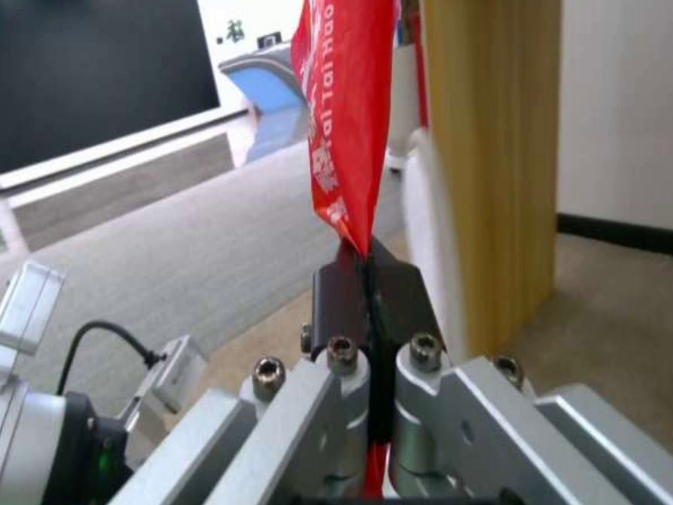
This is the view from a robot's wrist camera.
> Judging from the image, how far is point <627, 366> from point <486, 88>?
(A) 65 in (B) 36 in (C) 20 in
C
> Could you check which is nearer to the camera, point <499, 64> or point <47, 116>?
(A) point <499, 64> (B) point <47, 116>
A
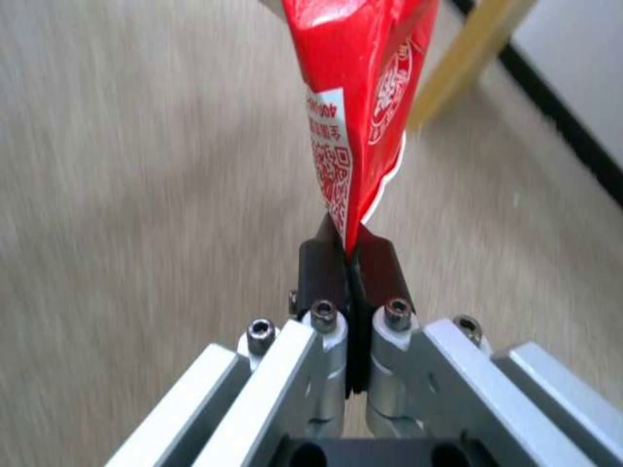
> Judging from the image, how far is point <37, 91> from point <605, 148>?
(A) 46 in (B) 22 in
A
> Could you check which is nearer to the camera, point <200, 36> or point <37, 91>?
(A) point <37, 91> (B) point <200, 36>
A
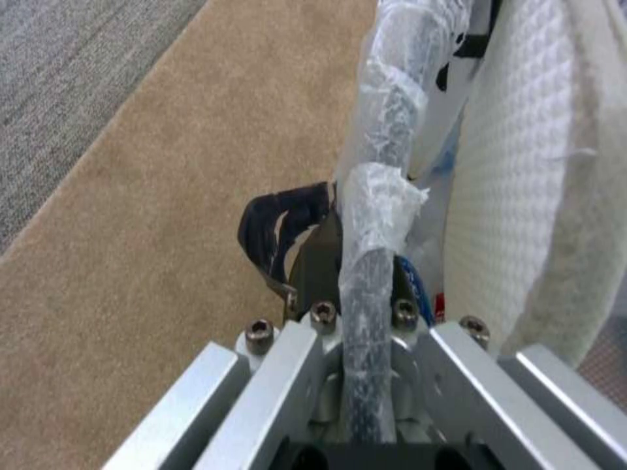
> Judging from the image, how far is point <183, 273> from point <238, 323>?
(A) 4 in (B) 10 in (C) 2 in
A
> Could you check which is nearer to the camera, point <339, 103> or point <238, 323>?
(A) point <339, 103> (B) point <238, 323>
B
